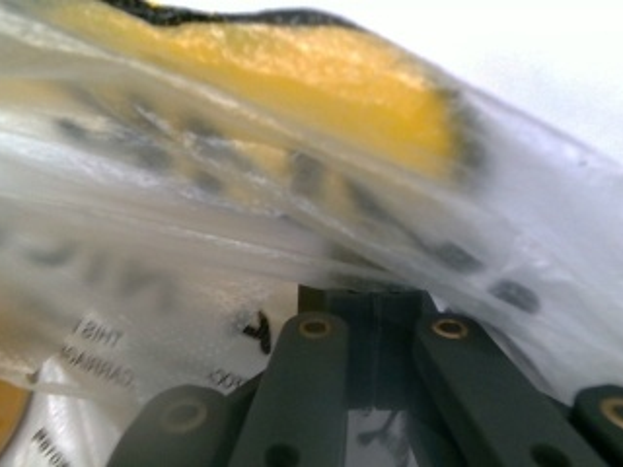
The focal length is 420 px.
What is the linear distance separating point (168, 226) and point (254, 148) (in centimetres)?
3.0

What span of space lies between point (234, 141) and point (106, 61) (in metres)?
0.04

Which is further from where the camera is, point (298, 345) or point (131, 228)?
point (131, 228)

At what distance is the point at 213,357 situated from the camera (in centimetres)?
9.9

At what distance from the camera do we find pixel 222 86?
0.12 metres

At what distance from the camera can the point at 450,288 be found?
9.5 centimetres

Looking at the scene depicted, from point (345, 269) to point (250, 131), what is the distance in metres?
0.05

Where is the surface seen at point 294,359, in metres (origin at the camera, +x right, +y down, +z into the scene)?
(-0.002, 0.019, 0.065)

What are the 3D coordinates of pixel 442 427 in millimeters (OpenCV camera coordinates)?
(20, 30, 64)

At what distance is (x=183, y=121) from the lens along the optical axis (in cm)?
11.8

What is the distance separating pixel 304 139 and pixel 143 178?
0.04 meters

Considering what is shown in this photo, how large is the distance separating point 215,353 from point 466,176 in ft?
0.24

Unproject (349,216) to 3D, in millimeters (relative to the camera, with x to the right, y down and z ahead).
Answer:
(10, -4, 107)

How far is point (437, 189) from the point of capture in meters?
0.10

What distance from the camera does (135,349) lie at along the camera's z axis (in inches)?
3.97

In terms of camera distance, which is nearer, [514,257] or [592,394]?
[592,394]

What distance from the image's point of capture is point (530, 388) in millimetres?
57

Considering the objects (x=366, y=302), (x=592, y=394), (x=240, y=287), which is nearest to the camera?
(x=592, y=394)

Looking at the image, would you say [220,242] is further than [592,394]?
Yes

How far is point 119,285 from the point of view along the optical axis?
107 mm

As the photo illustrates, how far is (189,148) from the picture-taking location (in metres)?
0.12

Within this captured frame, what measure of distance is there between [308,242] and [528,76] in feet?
0.30

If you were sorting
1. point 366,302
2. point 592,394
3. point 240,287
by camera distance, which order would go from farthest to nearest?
point 240,287, point 366,302, point 592,394
